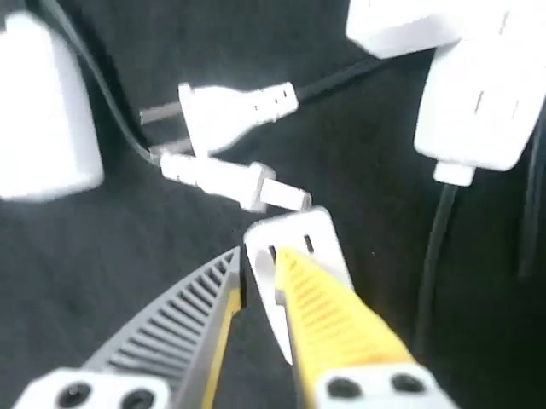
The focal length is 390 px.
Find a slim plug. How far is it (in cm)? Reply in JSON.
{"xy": [217, 175], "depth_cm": 11.9}
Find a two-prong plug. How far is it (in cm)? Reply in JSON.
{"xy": [235, 104], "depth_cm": 12.2}
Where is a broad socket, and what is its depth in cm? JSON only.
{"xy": [478, 95], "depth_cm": 10.4}
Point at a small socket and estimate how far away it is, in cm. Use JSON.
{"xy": [299, 234], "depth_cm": 12.7}
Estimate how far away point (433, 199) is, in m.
0.13
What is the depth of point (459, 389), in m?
0.14
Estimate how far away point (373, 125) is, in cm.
12.9
